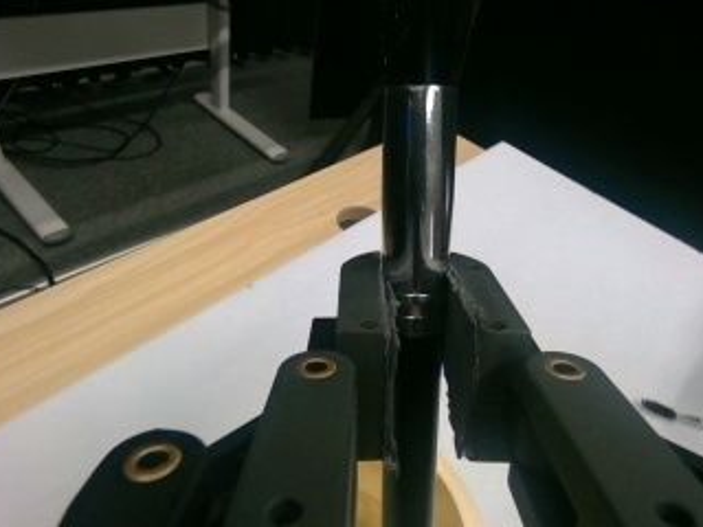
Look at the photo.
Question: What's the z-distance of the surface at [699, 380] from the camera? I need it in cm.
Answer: Maybe 36.2cm.

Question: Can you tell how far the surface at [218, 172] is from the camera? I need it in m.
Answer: 1.588m from the camera.

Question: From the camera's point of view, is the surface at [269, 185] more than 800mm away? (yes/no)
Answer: Yes.

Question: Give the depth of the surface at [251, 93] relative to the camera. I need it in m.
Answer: It's 2.015m away.

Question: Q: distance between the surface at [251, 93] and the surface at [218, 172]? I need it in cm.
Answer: approx 59.5cm

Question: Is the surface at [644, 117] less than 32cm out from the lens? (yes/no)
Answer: No.

